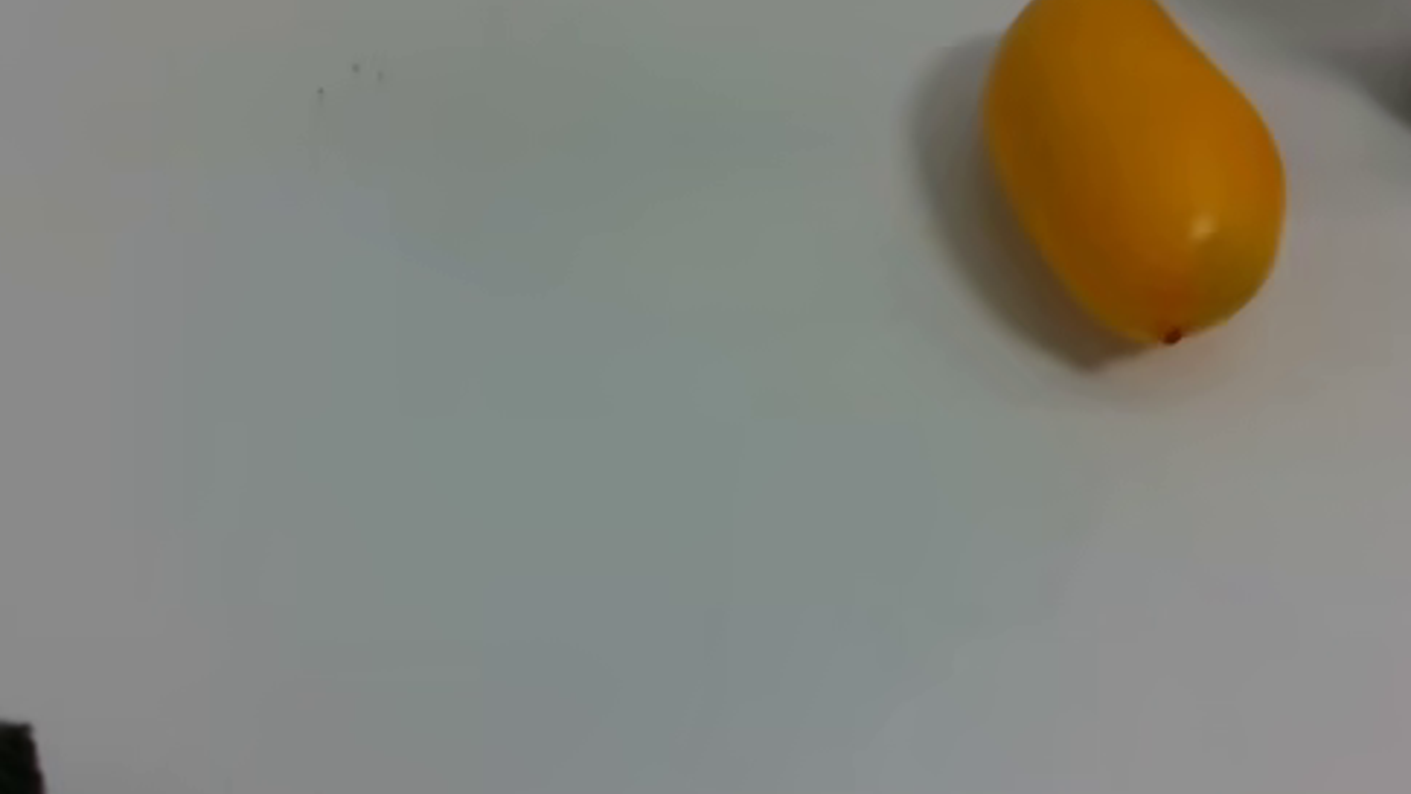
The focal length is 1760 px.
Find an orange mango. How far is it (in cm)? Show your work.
Position in the image: (1136, 155)
Opposite edges: (1030, 243), (1226, 79)
Apparent span = √((1226 - 1030)² + (243 - 79)²) = 256 px
Actual span ≈ 6.3 cm
Depth = focal length · actual span / apparent span = 1760 · 6.3 / 256 = 43.3 cm
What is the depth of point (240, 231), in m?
0.485
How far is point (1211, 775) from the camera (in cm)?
39.5
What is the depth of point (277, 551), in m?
0.426
